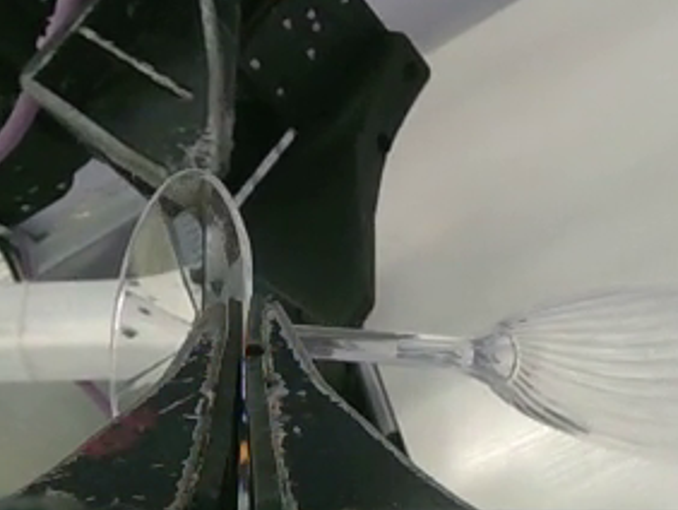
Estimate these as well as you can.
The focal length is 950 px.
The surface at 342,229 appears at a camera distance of 28.1 cm.
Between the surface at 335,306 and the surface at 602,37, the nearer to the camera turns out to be the surface at 335,306.
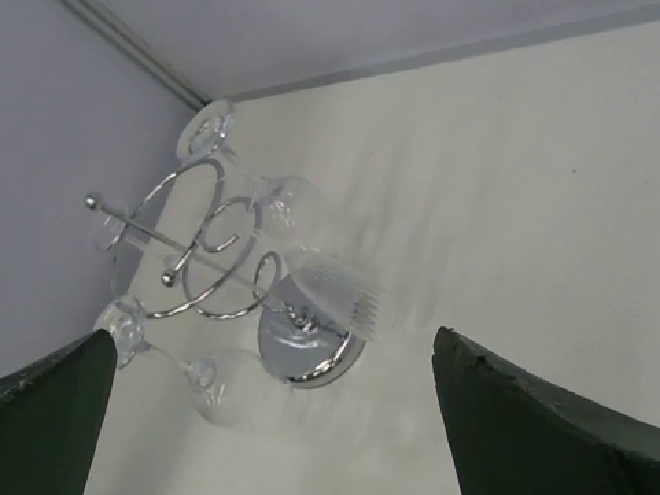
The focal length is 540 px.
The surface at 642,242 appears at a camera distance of 45.9 cm.
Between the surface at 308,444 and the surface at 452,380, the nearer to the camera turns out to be the surface at 452,380.
